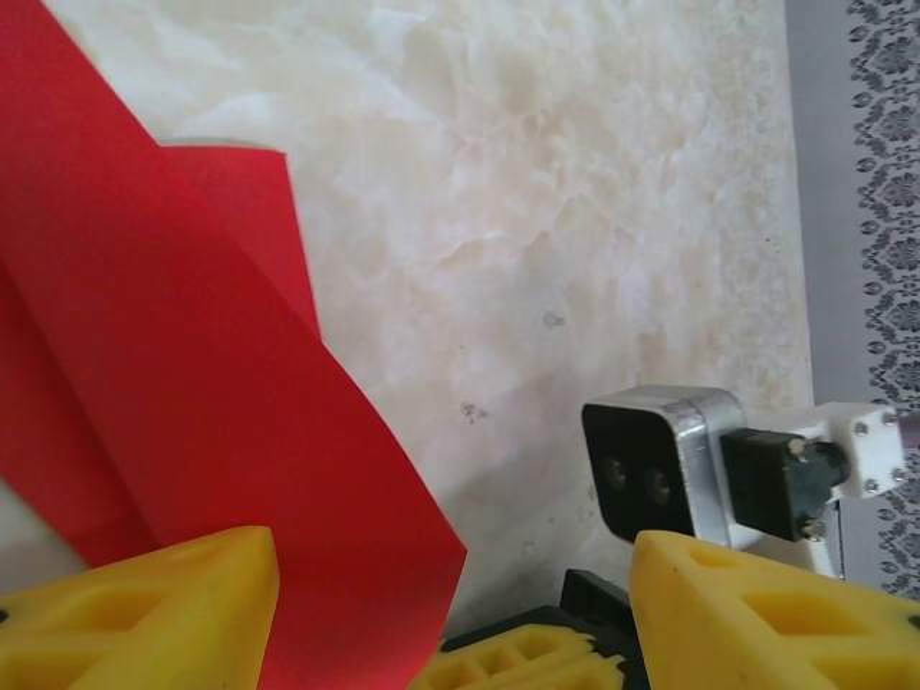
<question>quick check: the red paper at pixel [227, 420] left or right of the tool tip
A) left B) right</question>
<answer>A) left</answer>
<question>find the forward offset of the red paper at pixel [227, 420] from the fingertips along the tool axis</question>
<answer>0.8 centimeters</answer>
<question>Need the vertical delta between the gripper's pointing axis and the red paper at pixel [227, 420] in gripper coordinates.
A) up: 2.1 centimeters B) down: 2.1 centimeters</question>
<answer>A) up: 2.1 centimeters</answer>
